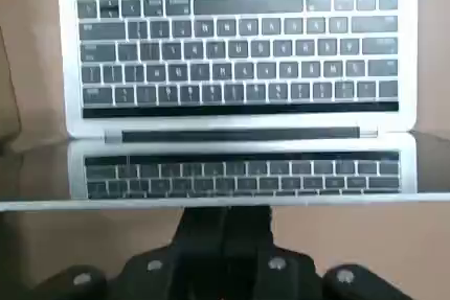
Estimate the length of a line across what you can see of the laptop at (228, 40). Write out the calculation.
Actual size ≈ 30.5 cm
Edge pixels: (62, 44), (415, 36)
Apparent size = √((415 − 62)² + (44 − 36)²) = 353 px
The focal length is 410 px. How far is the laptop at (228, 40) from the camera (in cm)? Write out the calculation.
Distance = focal length × actual size / apparent size = 410 × 30.5 / 353 = 35.4 cm
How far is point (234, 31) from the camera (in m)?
0.346
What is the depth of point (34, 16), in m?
0.352
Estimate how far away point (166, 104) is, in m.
0.353
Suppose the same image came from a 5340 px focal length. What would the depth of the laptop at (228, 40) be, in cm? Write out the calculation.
Distance = focal length × actual size / apparent size = 5340 × 30.5 / 353 = 461.4 cm
